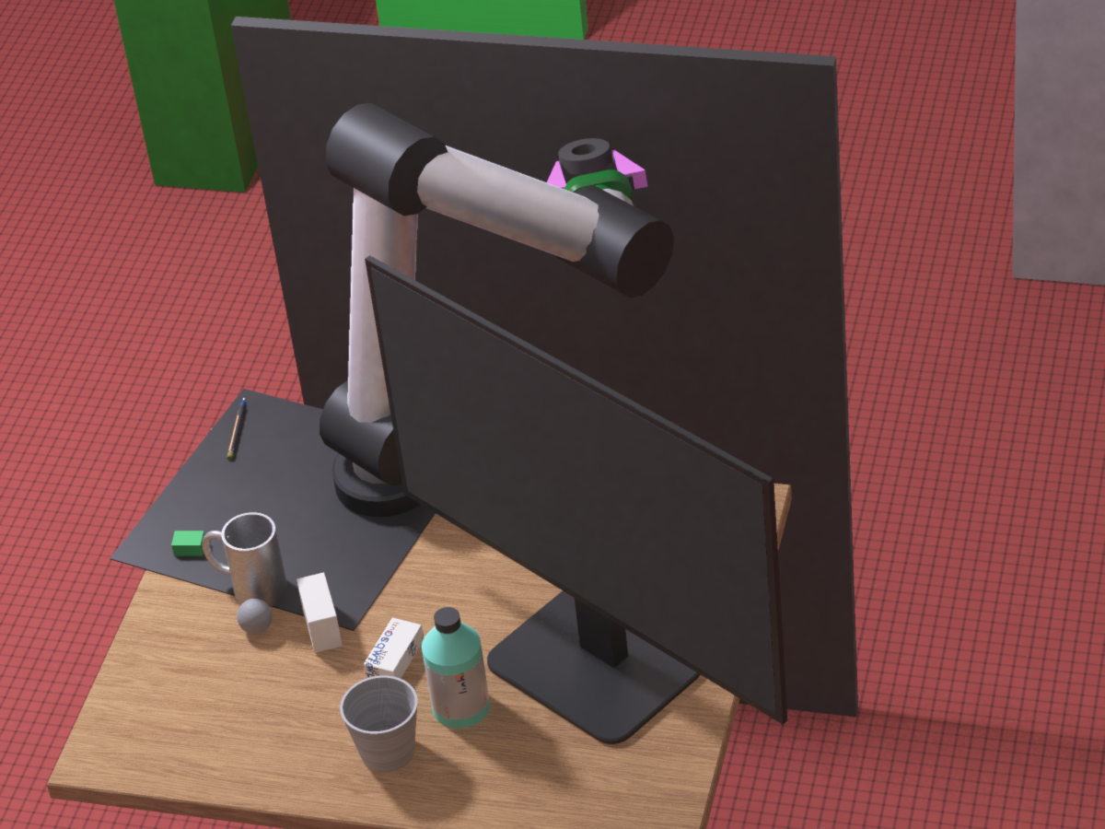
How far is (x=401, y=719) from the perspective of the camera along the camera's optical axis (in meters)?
3.602

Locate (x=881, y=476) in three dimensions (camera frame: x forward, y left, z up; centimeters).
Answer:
(500.4, -53.1, -10.0)

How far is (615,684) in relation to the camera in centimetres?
363.3

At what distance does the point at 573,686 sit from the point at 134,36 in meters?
2.258

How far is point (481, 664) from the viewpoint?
3579mm

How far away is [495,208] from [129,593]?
1535mm

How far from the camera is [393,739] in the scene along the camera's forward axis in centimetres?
352.9

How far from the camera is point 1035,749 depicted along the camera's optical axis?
4549 millimetres

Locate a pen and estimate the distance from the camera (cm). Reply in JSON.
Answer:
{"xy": [236, 430], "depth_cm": 402.4}

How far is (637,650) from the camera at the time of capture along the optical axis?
3671mm

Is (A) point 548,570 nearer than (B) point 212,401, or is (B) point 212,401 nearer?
(A) point 548,570

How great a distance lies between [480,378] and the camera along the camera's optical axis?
137.00 inches

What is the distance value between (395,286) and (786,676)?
1332 millimetres

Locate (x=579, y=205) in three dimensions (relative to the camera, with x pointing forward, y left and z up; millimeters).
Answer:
(3677, -32, 247)

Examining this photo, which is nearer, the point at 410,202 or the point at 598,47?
the point at 410,202

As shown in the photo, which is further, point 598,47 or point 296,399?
point 296,399

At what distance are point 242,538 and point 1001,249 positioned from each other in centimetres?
203.2

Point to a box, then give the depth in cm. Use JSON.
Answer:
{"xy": [394, 649], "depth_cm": 368.4}

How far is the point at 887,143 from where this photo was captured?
5650mm
